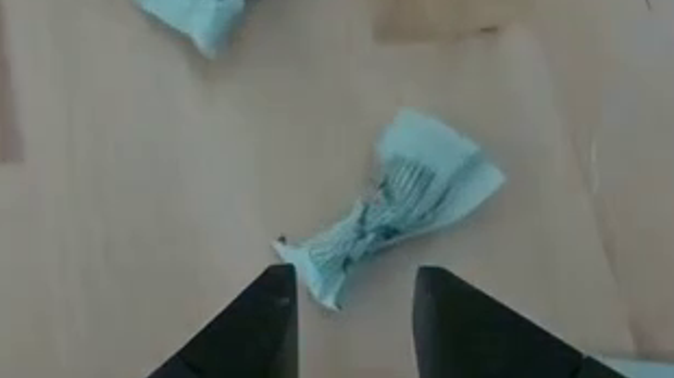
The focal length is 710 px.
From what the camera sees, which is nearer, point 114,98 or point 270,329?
point 270,329

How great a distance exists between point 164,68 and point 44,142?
3.3cm

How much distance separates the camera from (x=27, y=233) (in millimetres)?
153

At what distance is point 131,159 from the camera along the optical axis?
0.524 ft

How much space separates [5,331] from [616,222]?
144 millimetres

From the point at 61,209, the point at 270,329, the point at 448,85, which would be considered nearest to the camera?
the point at 270,329

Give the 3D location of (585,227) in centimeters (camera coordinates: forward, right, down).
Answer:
(17.5, 6.0, 0.9)

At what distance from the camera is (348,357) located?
159 millimetres

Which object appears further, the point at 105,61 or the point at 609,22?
the point at 609,22

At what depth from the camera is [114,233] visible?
156 millimetres

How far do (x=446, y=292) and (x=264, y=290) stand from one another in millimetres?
25

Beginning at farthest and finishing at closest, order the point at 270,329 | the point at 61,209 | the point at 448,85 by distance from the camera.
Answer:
1. the point at 448,85
2. the point at 61,209
3. the point at 270,329

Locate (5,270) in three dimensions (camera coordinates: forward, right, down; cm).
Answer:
(15.0, -7.3, 1.8)

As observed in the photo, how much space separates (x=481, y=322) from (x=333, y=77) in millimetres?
99

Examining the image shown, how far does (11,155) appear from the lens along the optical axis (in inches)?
6.12

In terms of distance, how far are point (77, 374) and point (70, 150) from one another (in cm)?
5.0

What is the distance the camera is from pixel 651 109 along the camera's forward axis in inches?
7.27

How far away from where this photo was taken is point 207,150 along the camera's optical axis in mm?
163

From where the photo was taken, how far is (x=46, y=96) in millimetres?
160

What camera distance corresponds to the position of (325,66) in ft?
0.566

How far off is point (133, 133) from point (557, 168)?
0.338 ft

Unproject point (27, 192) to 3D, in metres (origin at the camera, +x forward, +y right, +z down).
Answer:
(0.154, -0.070, 0.001)

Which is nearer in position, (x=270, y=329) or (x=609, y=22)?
(x=270, y=329)
